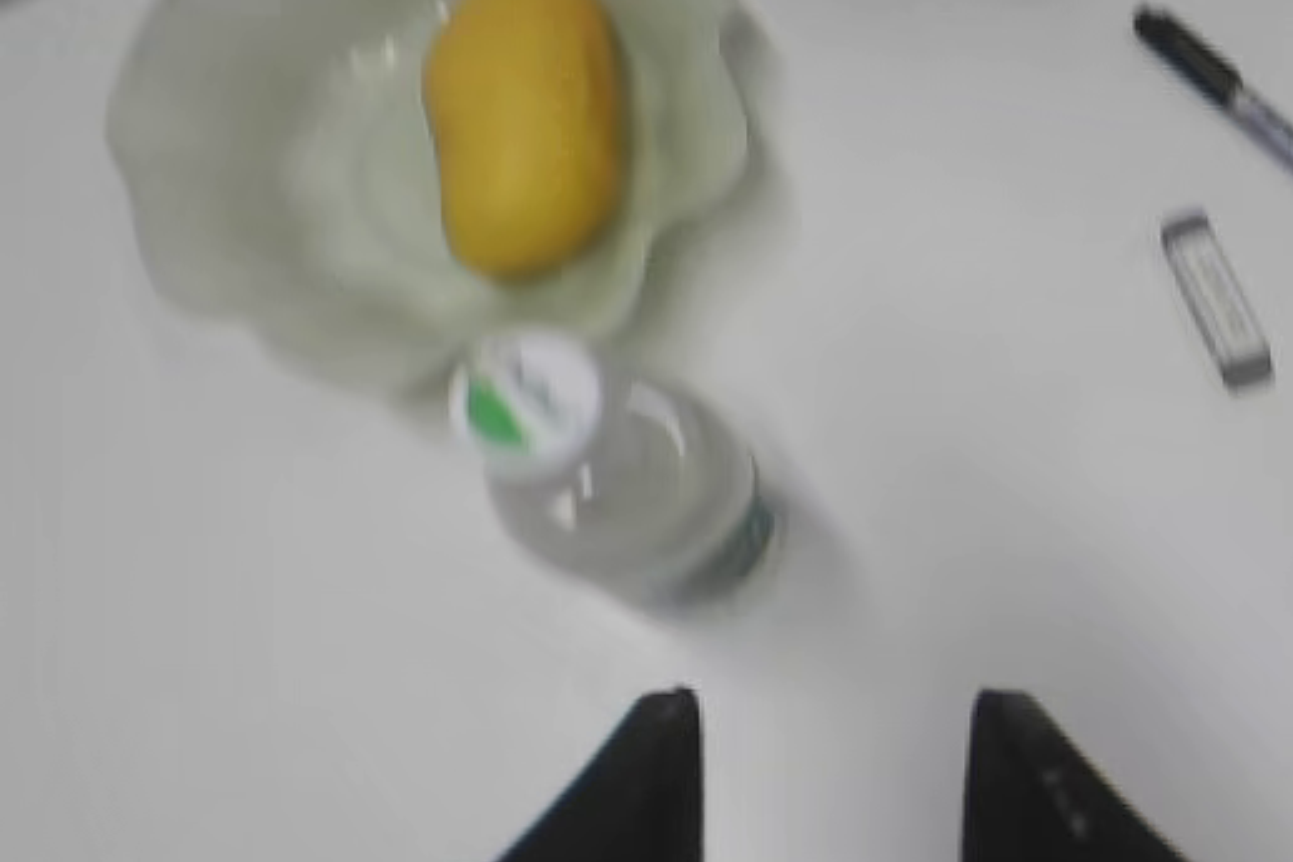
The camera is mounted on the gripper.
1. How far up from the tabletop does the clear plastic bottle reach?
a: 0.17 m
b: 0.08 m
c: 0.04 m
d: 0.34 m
a
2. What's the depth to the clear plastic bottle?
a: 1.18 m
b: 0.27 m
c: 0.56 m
b
